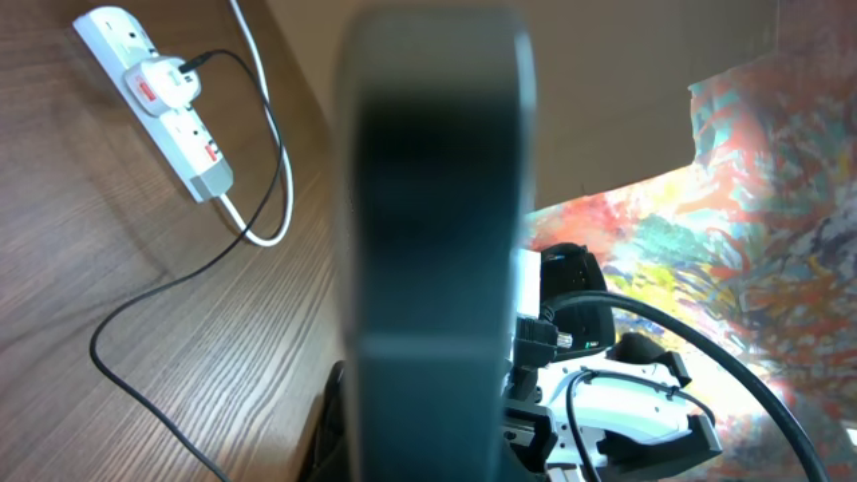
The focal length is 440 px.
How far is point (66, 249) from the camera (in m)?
0.345
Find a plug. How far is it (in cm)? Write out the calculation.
Position in the image: (165, 87)
Endpoints: (139, 101), (180, 71)
Size in the image = √((180 − 139)² + (101 − 71)²) = 51 px
True size ≈ 4.9 cm
Depth = focal length × true size ÷ size in the image = 440 × 4.9 ÷ 51 = 42.3 cm
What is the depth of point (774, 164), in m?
2.323
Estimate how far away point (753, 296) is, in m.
2.757
